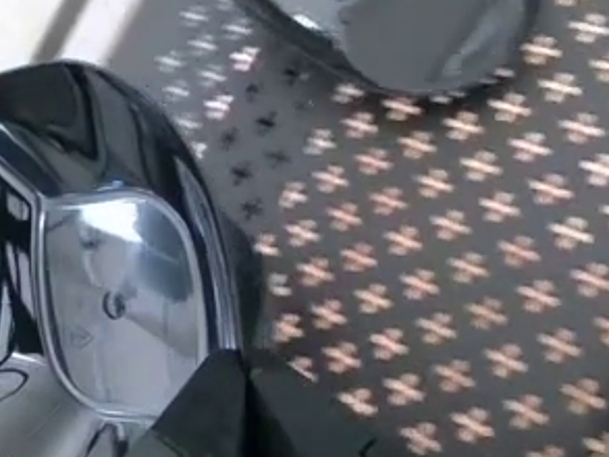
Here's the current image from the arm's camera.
Operator: How far is the point at (x=350, y=154) from me, looking through this camera? Report lengths in cm. No need to be exact. Digits only.
Robot: 17
Operator: Quick check: how far is the point at (x=325, y=360) from the point at (x=323, y=171)? Report lengths in cm. No need to be exact. Digits only.
Robot: 5
Operator: The point at (x=381, y=393) and the point at (x=553, y=281): distance? Report lengths in cm. No need to be exact. Digits only.
Robot: 4
Operator: From this vantage point, how far off is the point at (x=325, y=360)? Report lengths in cm. No need to be exact. Digits only.
Robot: 16
Operator: Distance between the point at (x=350, y=154) and the point at (x=539, y=339) please
Report lengths in cm. No need to be exact. Digits only.
Robot: 6
Operator: depth from camera for the point at (x=381, y=393)
Report lengths in cm. No need to be exact. Digits only.
Robot: 15
